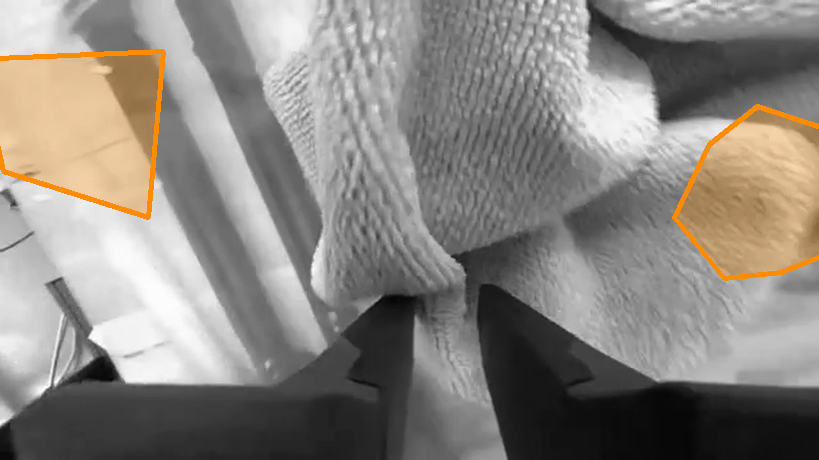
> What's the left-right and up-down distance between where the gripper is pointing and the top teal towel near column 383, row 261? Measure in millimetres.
left by 17 mm, then up by 17 mm
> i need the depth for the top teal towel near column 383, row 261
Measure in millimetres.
roughly 94 mm
